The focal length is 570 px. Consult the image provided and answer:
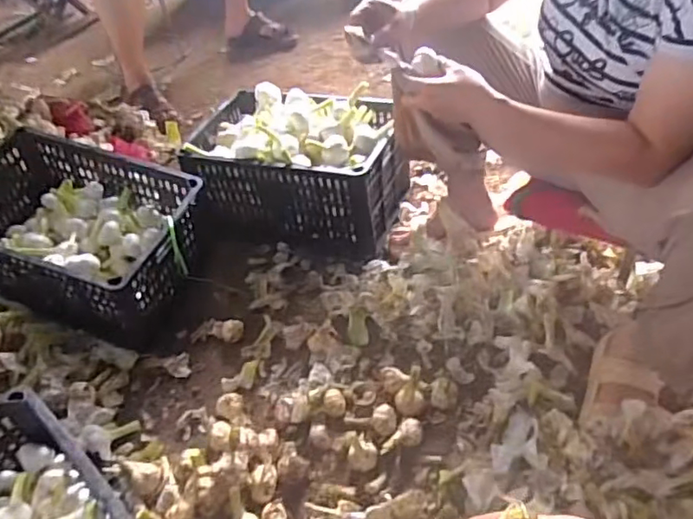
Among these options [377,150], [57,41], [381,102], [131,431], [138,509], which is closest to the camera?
[138,509]

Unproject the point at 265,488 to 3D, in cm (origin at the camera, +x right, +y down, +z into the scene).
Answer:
(-12.0, 34.1, 84.9)

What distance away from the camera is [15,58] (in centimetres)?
234.3

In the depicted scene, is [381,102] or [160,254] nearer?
[160,254]

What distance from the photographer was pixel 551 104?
0.928 meters

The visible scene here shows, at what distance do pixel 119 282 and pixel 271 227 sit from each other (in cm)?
39.2

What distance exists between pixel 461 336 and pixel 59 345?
0.753 metres

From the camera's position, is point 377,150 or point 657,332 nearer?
point 657,332

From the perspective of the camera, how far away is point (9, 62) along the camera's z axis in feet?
7.584

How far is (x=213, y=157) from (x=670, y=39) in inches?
32.10

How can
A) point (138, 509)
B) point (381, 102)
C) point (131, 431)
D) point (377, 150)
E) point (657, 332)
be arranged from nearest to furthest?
point (657, 332) → point (138, 509) → point (131, 431) → point (377, 150) → point (381, 102)

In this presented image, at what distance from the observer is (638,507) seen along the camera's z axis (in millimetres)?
753

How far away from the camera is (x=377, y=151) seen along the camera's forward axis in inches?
44.17

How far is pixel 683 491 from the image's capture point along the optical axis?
2.520ft

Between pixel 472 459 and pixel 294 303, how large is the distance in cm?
47.5

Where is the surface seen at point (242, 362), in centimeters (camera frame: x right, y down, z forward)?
(-19.4, 19.5, 107.3)

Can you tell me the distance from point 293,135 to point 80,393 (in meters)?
0.634

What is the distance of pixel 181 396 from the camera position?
104.0 centimetres

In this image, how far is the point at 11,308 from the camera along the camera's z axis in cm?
108.8

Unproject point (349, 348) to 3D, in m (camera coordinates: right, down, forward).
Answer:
(0.006, 0.165, 1.057)

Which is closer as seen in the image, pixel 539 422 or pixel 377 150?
pixel 539 422

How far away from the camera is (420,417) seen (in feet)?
3.072

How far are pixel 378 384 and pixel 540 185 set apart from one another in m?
0.450
